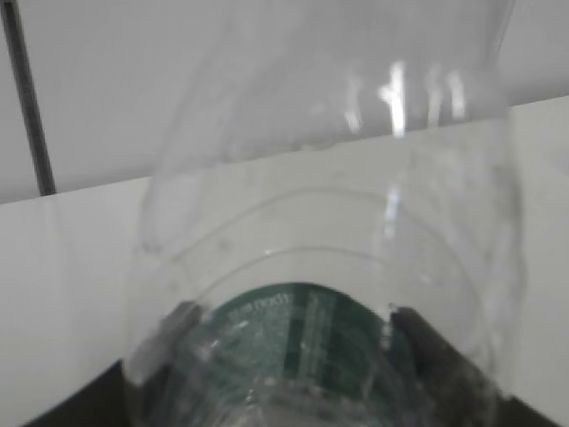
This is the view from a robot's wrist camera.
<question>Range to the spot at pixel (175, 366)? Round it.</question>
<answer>Its depth is about 9 centimetres.</answer>
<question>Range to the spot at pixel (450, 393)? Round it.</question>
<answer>Its depth is about 8 centimetres.</answer>
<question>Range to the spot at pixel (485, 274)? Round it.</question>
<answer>Its depth is about 26 centimetres.</answer>
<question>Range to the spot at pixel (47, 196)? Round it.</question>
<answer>Its depth is about 29 centimetres.</answer>
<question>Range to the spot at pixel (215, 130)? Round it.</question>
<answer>Its depth is about 35 centimetres.</answer>
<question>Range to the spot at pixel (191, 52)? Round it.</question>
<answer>Its depth is about 32 centimetres.</answer>
